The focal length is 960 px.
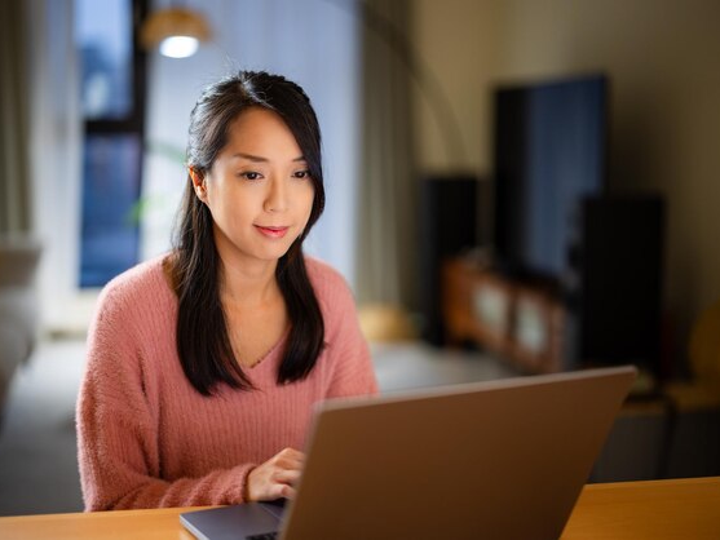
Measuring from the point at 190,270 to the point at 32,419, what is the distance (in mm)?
2528

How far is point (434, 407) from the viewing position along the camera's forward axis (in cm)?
86

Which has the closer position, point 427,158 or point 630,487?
point 630,487

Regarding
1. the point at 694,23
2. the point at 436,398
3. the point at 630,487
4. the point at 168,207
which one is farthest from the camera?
the point at 168,207

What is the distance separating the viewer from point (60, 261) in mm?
5190

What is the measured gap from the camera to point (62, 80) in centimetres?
508

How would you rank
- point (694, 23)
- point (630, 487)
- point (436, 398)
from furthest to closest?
point (694, 23)
point (630, 487)
point (436, 398)

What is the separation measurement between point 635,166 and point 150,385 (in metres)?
2.96

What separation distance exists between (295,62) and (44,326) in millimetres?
1949

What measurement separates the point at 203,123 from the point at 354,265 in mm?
3999

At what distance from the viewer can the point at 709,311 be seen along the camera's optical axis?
294 centimetres

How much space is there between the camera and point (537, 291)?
4053 mm

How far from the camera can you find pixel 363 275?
541 cm

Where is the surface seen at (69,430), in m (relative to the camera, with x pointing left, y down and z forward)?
(1.07, 0.59, 3.54)

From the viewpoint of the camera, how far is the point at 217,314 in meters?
1.43

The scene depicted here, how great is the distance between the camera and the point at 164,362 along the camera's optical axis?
1.39 m

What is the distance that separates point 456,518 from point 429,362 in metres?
3.73

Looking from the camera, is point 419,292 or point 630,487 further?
point 419,292

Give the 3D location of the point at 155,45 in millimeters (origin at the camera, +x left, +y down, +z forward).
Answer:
(1065, -1169, 5012)

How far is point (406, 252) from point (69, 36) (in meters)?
2.16

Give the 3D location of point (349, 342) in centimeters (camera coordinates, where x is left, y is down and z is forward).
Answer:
(2, 12, 156)

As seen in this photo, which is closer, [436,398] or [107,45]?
[436,398]

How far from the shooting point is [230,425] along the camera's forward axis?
4.70ft
